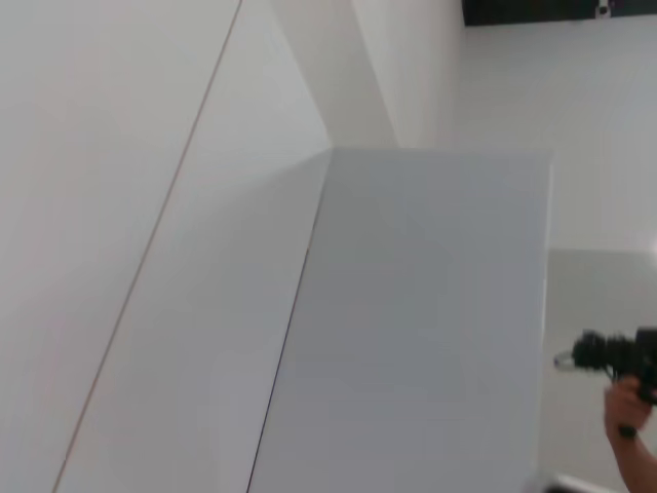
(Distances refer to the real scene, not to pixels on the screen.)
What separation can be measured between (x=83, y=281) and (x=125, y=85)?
18.9 centimetres

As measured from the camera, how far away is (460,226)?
1.020 meters

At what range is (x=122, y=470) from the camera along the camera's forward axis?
60.9cm

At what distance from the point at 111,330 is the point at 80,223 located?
4.24 inches

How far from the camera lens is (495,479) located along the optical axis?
822 millimetres

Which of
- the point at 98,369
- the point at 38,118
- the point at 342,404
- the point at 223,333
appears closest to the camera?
the point at 38,118

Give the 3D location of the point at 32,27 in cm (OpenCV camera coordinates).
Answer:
(-22.2, -17.1, 48.6)

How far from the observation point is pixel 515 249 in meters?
0.984

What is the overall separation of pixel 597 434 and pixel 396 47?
1.228 m

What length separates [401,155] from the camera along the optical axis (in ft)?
3.665

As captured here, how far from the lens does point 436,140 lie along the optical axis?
91.72 inches

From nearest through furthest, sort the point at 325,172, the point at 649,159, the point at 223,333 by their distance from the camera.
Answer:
1. the point at 223,333
2. the point at 325,172
3. the point at 649,159

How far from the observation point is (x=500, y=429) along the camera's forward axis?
2.795 feet

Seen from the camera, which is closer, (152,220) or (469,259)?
(152,220)

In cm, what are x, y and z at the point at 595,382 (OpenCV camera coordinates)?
(80.6, 39.2, 185.7)

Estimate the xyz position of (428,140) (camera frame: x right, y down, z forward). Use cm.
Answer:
(37.4, -38.2, 218.9)

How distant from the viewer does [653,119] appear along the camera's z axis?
2250 mm

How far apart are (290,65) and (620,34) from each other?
202.2 cm

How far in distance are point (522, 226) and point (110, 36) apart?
0.686m

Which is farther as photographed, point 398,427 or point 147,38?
point 398,427

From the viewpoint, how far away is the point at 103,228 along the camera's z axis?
0.570m

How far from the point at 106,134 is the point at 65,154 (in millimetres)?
56

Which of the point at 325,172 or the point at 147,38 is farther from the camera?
the point at 325,172
